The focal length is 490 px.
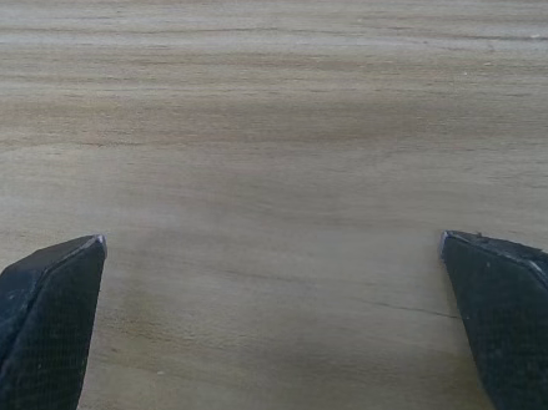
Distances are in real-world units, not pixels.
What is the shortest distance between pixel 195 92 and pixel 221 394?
0.076 metres

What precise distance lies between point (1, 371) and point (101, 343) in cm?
4.7

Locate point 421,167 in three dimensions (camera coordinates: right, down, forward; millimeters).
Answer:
(34, -9, 118)

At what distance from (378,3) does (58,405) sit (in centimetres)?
12.5

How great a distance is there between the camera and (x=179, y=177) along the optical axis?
0.120 meters

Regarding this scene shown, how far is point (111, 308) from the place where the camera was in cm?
10.7

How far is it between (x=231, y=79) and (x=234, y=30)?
0.054ft

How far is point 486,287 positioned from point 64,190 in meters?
0.097

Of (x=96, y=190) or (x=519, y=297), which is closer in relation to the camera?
(x=519, y=297)

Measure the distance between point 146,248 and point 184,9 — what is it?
73 mm

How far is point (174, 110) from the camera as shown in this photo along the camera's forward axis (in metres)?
0.128

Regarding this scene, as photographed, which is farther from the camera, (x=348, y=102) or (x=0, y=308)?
(x=348, y=102)

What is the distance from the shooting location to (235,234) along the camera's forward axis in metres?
0.113

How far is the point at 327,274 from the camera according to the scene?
0.108 m

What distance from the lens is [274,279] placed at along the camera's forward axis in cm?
10.8

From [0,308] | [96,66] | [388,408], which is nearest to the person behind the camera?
[0,308]

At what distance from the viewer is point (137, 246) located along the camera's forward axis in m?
0.114

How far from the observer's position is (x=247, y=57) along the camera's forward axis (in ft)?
0.438

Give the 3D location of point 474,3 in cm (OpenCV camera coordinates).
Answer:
(5.4, -5.4, 13.6)

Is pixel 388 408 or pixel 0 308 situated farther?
pixel 388 408

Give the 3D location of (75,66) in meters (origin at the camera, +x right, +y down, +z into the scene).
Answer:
(-0.057, -0.040, 0.137)

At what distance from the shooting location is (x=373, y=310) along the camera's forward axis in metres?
0.104

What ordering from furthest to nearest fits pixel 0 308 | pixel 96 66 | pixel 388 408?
pixel 96 66 → pixel 388 408 → pixel 0 308
